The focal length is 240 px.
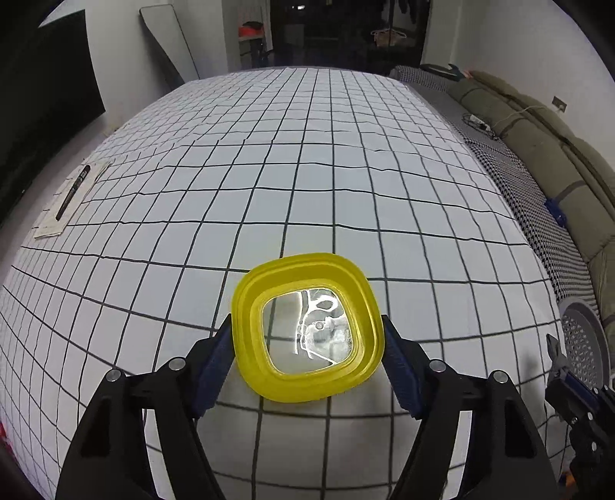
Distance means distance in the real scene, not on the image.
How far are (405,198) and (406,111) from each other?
0.315 metres

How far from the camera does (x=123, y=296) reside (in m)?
0.152

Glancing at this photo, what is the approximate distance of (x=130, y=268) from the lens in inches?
6.61

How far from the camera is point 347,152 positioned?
0.875 ft

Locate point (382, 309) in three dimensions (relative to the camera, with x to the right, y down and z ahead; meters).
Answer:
(0.051, 0.035, 0.153)

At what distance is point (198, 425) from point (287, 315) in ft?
0.311

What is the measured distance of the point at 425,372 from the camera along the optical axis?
2.84 inches

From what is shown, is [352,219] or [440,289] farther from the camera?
[352,219]

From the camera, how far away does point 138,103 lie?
44.45 inches

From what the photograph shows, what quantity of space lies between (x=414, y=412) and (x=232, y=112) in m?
0.476

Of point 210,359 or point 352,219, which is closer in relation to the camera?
point 210,359

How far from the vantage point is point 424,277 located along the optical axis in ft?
0.548

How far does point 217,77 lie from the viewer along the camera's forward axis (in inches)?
24.84

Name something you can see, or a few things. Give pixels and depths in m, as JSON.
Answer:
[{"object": "glossy yellow lid", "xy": [308, 327], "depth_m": 0.146}]

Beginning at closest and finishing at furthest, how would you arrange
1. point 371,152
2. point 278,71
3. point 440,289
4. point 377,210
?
point 440,289, point 377,210, point 371,152, point 278,71

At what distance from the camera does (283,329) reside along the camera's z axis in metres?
0.145

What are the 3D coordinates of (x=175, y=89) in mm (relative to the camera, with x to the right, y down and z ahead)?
(-487, -617, 602)

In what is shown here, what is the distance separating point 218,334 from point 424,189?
9.48 inches
